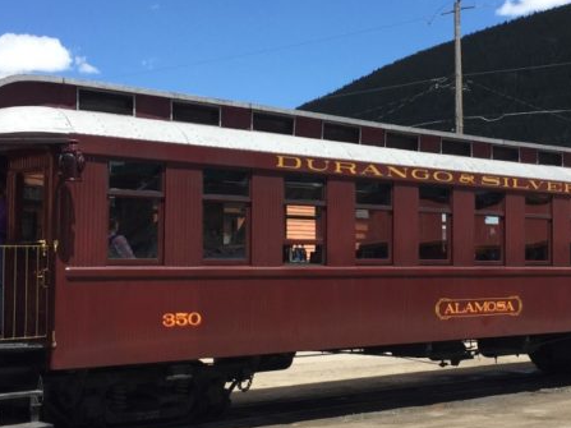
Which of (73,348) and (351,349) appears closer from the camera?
(73,348)

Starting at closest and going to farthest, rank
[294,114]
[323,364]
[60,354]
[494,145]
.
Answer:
1. [60,354]
2. [294,114]
3. [494,145]
4. [323,364]

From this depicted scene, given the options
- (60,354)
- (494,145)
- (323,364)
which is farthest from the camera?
(323,364)

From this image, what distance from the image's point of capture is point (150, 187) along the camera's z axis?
32.6ft

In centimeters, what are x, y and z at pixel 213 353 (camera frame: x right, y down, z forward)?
(-74, 145, 1034)

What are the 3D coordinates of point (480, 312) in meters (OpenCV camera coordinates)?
(2.64, 1.33, 13.09)

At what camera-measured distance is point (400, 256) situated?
12122 millimetres

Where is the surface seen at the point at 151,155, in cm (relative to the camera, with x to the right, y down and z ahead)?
(-134, -60, 986)

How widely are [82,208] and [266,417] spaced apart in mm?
3741

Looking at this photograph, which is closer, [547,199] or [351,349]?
[351,349]

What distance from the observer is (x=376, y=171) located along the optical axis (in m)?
11.9

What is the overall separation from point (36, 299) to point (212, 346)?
1.94m

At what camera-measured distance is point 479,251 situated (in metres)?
13.1

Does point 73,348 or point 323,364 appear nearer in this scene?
point 73,348

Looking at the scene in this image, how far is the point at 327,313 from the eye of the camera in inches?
447

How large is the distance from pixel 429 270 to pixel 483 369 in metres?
5.99

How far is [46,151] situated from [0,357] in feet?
6.44

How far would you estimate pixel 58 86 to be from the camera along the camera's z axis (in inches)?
393

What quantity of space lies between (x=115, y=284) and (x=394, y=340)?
12.9 feet

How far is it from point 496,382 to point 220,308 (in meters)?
6.71

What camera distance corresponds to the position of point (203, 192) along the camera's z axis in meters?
10.3

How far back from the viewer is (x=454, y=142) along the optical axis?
13282mm

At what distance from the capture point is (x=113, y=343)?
9.61 metres
